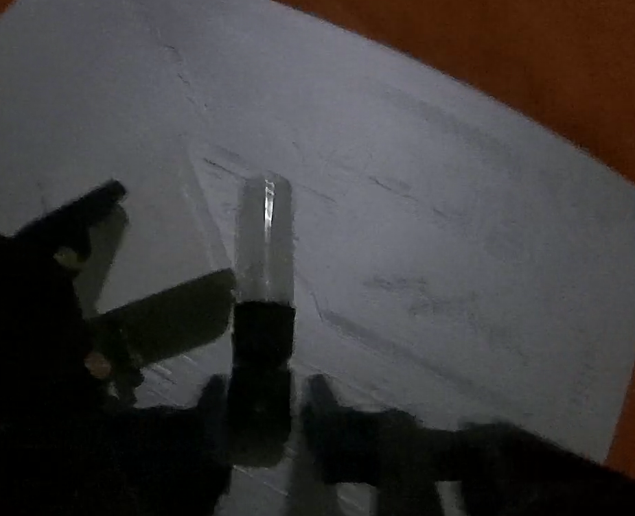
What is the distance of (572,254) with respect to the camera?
19.2cm

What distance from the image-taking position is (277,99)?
0.205 m

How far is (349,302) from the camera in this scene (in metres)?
0.178

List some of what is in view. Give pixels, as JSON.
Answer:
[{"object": "white sheet", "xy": [408, 188]}]

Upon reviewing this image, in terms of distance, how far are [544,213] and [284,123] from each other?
112mm

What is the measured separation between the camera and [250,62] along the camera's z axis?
0.210 metres

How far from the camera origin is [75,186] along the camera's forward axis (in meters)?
0.184

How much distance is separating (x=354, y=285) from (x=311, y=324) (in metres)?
0.021

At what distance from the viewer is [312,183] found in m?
0.192

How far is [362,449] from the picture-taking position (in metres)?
0.093

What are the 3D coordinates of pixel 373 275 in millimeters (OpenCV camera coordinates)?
(20, 6, 182)

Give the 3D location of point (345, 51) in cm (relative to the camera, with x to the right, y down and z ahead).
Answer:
(1.4, -9.2, 21.7)

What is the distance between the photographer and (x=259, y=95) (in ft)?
0.672

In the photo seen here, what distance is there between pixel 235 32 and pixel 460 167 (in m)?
0.116

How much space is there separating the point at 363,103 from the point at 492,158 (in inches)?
2.30
